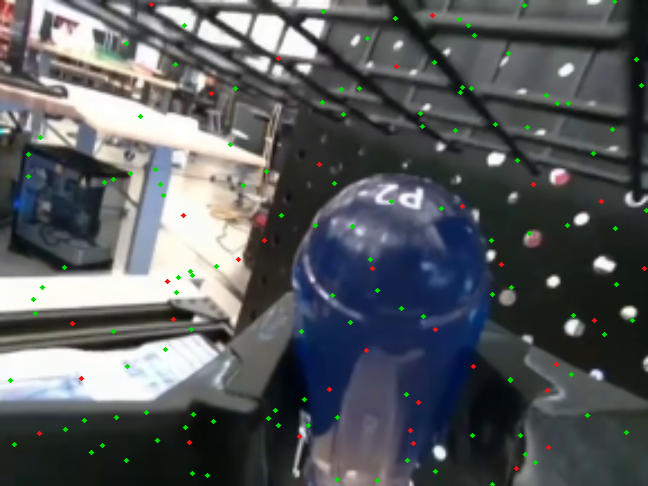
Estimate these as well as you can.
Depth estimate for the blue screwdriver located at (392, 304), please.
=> 2.6 inches
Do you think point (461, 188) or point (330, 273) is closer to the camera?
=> Point (330, 273)
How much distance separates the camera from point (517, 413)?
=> 2.5 inches
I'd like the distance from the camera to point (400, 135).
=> 8.1 inches
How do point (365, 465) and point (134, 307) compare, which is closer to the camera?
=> Point (365, 465)
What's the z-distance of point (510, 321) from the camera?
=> 6.8 inches
